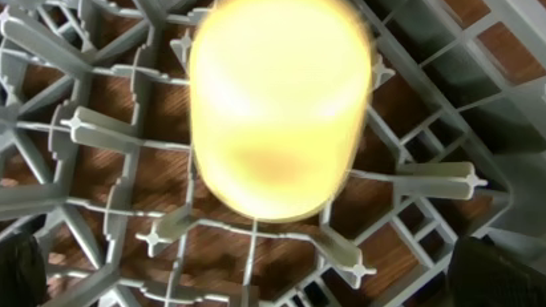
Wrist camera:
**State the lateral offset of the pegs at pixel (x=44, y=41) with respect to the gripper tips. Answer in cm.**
9.3 centimeters to the left

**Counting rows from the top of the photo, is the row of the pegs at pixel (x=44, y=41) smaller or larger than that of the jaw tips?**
smaller

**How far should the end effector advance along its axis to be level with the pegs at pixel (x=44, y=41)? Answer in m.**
0.118 meters

